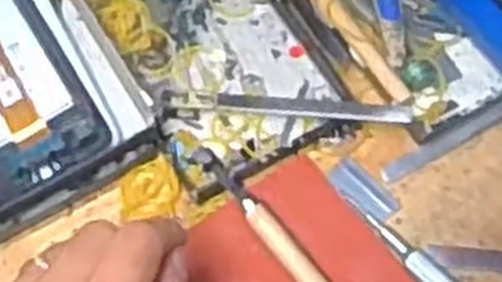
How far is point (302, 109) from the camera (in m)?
0.52
